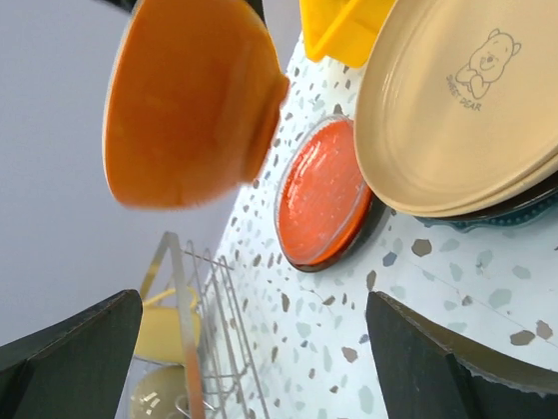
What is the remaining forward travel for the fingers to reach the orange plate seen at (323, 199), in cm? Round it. 22
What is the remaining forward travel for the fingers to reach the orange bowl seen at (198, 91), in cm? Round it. 5
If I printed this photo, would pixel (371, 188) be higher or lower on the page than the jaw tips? Higher
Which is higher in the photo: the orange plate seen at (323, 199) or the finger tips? The orange plate seen at (323, 199)
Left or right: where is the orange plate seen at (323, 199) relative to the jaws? right
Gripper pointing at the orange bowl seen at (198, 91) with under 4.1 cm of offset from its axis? No
